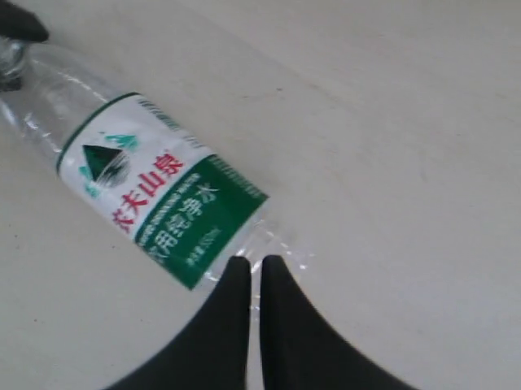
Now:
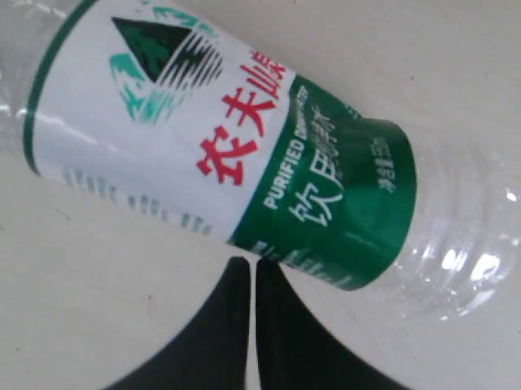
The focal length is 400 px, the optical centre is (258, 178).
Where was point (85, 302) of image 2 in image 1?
hidden
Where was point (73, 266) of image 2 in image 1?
hidden
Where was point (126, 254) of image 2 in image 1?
hidden
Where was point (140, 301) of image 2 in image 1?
hidden
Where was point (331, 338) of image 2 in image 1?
on the gripper
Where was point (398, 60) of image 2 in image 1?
[385, 21]
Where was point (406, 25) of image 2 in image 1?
out of view
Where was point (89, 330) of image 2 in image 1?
hidden
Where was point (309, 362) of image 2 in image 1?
on the gripper
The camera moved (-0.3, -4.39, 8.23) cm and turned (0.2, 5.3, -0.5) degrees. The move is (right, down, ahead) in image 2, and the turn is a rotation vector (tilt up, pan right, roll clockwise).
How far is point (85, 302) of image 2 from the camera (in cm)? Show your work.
Match in image 1: hidden, so can't triangulate
Estimated depth ~ 16.7 cm
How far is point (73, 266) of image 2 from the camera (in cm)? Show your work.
Match in image 1: hidden, so can't triangulate
Estimated depth ~ 16.7 cm
